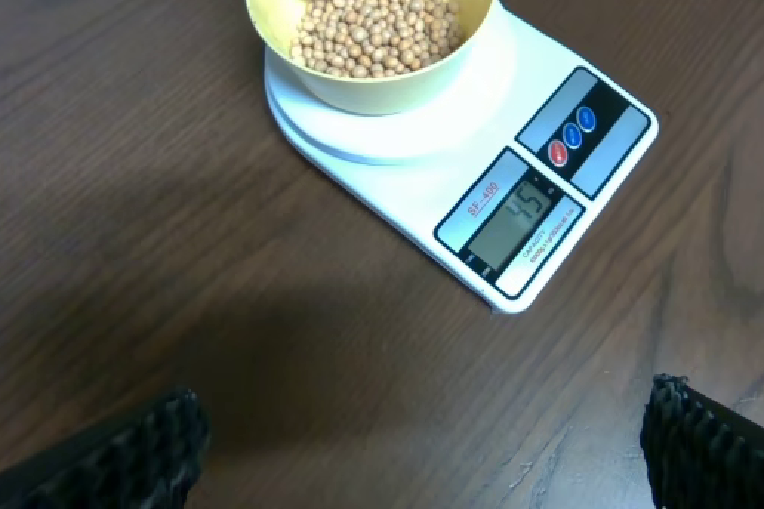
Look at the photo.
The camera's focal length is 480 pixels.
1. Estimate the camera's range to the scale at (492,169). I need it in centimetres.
Approximately 26 centimetres
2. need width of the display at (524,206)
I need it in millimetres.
Approximately 19 millimetres
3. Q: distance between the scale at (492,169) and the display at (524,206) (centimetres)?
Approximately 3 centimetres
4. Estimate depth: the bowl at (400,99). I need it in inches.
Approximately 9 inches
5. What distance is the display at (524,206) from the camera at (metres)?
Approximately 0.26 metres
